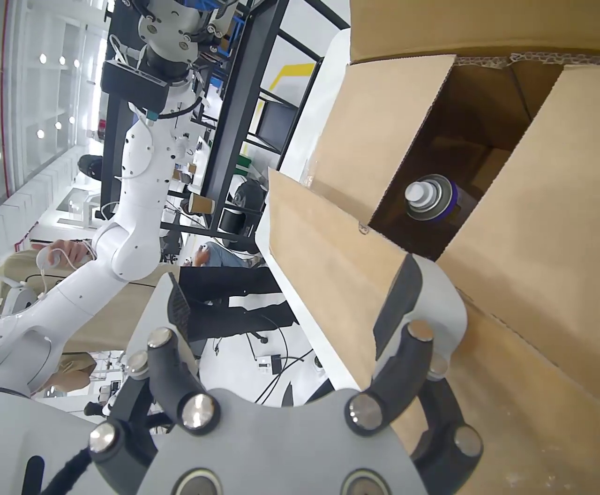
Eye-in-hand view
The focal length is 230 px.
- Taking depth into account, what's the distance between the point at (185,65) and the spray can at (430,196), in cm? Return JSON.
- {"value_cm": 36}
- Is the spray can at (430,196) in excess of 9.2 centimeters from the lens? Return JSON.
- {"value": true}
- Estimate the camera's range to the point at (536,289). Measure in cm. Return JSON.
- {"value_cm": 10}
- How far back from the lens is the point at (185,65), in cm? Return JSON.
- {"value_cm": 30}
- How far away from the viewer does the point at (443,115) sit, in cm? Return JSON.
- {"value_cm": 21}
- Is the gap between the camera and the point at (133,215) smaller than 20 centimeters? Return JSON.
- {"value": false}
